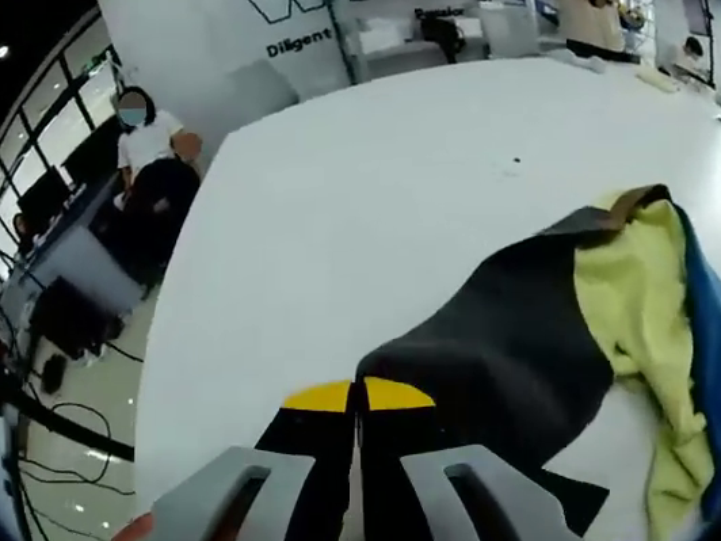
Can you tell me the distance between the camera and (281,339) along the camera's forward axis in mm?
224

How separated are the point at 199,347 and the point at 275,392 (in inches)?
3.96

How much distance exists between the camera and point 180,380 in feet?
0.713

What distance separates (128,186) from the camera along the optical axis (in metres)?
1.284

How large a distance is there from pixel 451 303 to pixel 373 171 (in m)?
0.222

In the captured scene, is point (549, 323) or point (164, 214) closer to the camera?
point (549, 323)

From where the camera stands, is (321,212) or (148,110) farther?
(148,110)

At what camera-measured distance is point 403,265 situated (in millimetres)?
243

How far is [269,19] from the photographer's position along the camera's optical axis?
148.2 cm

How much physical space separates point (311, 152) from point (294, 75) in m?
2.016

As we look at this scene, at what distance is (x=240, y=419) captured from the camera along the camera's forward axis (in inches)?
7.24

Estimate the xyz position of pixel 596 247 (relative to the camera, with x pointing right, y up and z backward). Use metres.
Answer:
(0.198, 0.015, -0.180)

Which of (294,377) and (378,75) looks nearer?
(294,377)

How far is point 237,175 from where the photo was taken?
47.1cm

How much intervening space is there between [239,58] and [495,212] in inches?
91.19

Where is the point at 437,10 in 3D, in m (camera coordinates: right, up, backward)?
(0.674, 2.203, -1.635)

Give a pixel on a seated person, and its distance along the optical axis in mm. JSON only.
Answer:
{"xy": [151, 149], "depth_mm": 1285}

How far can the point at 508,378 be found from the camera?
142 mm
